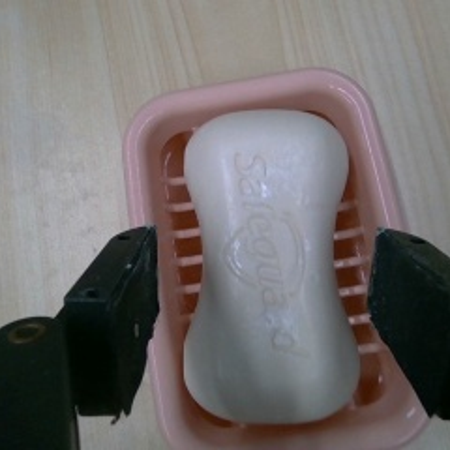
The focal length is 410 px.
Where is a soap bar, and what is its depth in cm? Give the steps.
Position in the image: (270, 347)
Endpoints: (270, 111), (270, 422)
Span in pixels = 422 - 111 = 311 px
Actual span ~ 9.1 cm
Depth = focal length * actual span / span in pixels = 410 * 9.1 / 311 = 12.0 cm
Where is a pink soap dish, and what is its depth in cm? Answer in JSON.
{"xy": [381, 420], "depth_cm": 12.1}
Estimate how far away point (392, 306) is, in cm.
8.7
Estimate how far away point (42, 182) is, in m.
0.171
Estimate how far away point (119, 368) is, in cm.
6.9
